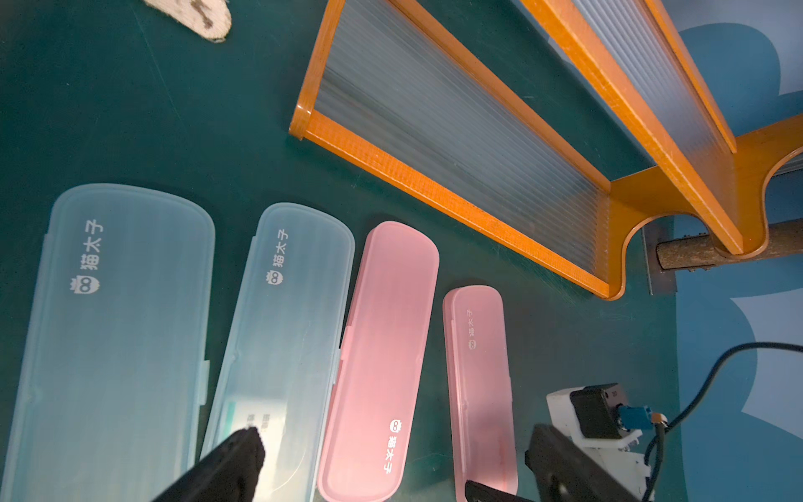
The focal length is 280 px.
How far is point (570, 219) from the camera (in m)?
0.41
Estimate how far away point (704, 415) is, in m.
0.56
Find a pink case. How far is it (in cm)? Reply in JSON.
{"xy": [374, 393], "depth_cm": 22.8}
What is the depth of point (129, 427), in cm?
16.1
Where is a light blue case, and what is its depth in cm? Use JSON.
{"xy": [282, 352], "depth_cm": 19.6}
